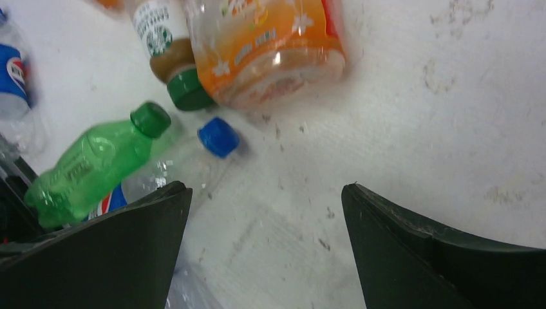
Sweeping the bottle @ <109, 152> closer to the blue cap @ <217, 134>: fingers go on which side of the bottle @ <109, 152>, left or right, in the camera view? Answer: left
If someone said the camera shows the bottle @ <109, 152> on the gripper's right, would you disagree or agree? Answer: disagree
